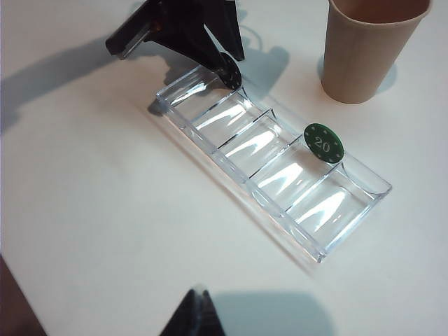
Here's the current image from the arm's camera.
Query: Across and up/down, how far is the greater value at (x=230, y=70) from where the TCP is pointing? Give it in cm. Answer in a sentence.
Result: The offset is 0.6 cm to the right and 0.2 cm up.
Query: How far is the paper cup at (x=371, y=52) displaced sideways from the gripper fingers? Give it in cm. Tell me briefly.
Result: Probably 11.8 cm to the right.
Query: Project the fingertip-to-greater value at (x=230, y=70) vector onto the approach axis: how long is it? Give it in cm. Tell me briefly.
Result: 24.5 cm forward.
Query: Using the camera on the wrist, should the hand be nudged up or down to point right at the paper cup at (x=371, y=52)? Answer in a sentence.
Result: It's up.
